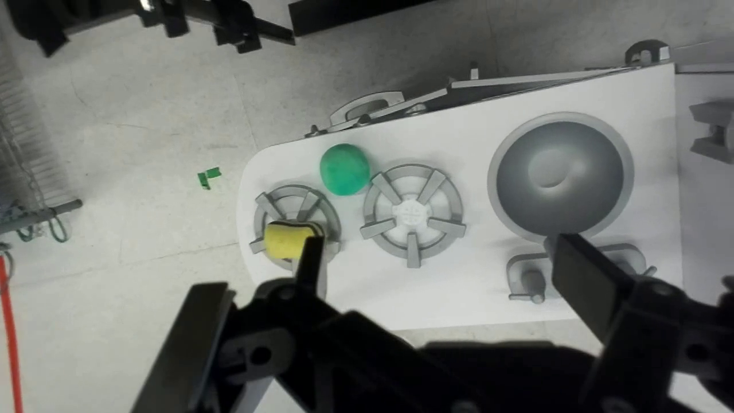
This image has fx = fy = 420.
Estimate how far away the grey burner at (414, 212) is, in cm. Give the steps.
Physical size ≈ 13.6 cm
Opposite edges: (371, 184), (454, 239)
Apparent size = √((454 − 371)² + (239 − 184)²) = 100 px
Depth = focal length × physical size ÷ apparent size = 420 × 13.6 ÷ 100 = 57.1 cm
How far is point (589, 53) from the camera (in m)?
0.897
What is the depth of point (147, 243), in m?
1.320
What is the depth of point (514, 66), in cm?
93.8
